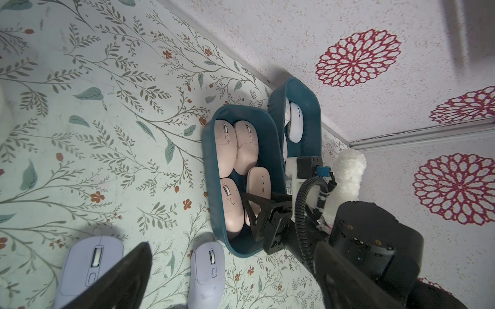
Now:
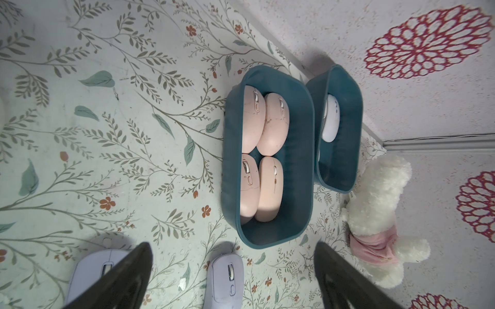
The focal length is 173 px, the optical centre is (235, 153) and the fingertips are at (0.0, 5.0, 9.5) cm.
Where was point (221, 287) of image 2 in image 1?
[203, 270]
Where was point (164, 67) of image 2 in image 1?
[145, 83]
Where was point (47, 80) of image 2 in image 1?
[46, 96]
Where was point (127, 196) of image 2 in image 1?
[115, 190]
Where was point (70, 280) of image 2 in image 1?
[63, 266]
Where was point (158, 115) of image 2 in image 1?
[141, 122]
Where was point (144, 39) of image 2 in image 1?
[127, 62]
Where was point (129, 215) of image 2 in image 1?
[117, 207]
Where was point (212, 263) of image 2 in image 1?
[194, 250]
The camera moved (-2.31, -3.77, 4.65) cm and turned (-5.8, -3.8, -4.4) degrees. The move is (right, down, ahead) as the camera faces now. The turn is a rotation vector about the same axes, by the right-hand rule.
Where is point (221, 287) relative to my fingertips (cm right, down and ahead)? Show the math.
Same point in image 1: (203, 270)
Lens distortion: small
With the camera's turn undone = (203, 270) rotated by (5.8, 3.8, 4.4) degrees = (209, 243)
Disparity in y = 243 - 287 = -44 px
Pixels from centre = 243 - 153 = 90 px
Depth = (focal length × move down - pixels from centre × move ahead) / disparity = (173 × (-3.77) - 90 × 4.65) / (-44) = (-652.21 - 418.5) / (-44) = -1070.71 / (-44) = 24.3 cm
Right of the camera ≈ -1.9 cm
Down from the camera ≈ 17.7 cm
From the fingertips = (right, down, depth) - fingertips = (-1.9, 17.7, 24.3) - (0.0, 5.0, 9.5) = (-1.9, 12.7, 14.8) cm
Between the fingers? no
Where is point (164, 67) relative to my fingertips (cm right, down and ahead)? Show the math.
Same point in image 1: (145, 83)
Lens distortion: small
With the camera's turn undone = (145, 83) rotated by (5.8, 3.8, 4.4) degrees = (161, 58)
Disparity in y = 58 - 67 = -9 px, too small to triangulate
Estimated depth ≈ 24.0 cm
Right of the camera ≈ -9.9 cm
Down from the camera ≈ -11.2 cm
From the fingertips = (right, down, depth) - fingertips = (-9.9, -11.2, 24.0) - (0.0, 5.0, 9.5) = (-9.9, -16.2, 14.5) cm
Between the fingers? no
